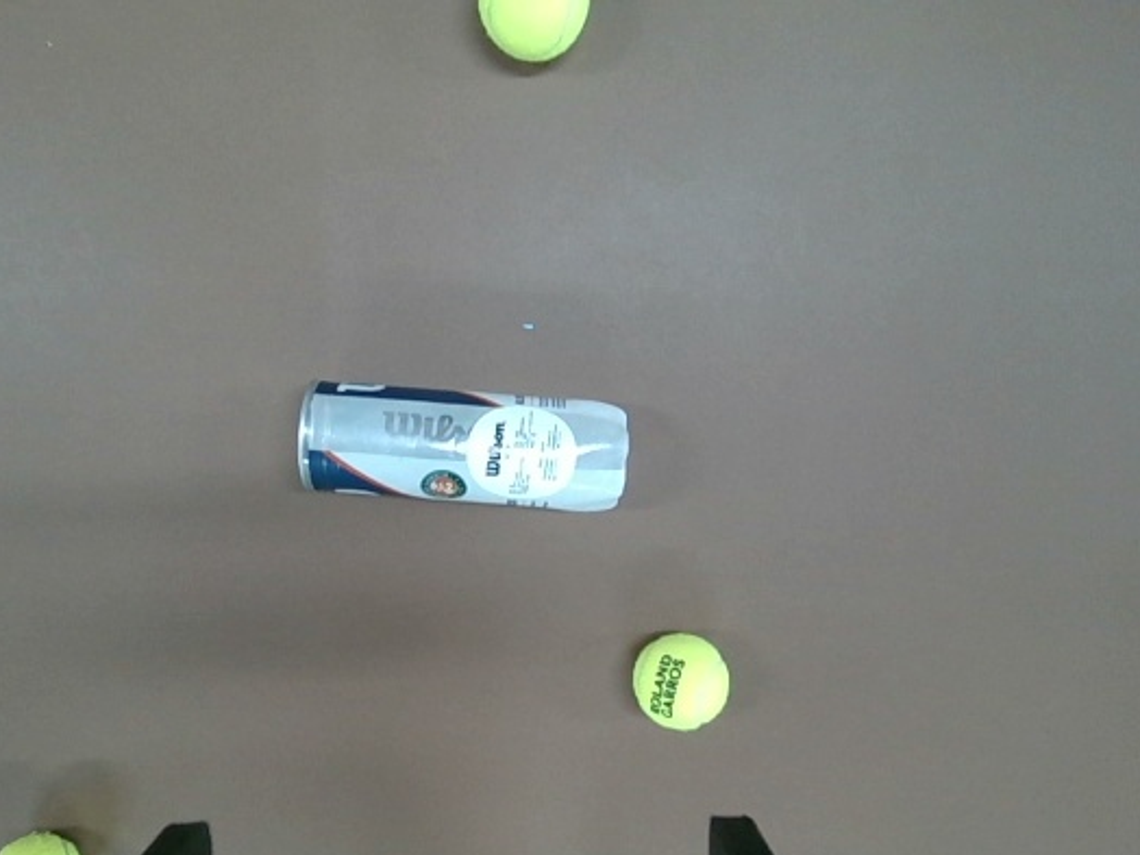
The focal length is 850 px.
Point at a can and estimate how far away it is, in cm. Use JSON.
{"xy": [423, 444], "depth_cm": 53.7}
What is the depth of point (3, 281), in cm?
58.4
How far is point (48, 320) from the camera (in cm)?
59.0
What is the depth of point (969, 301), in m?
0.58
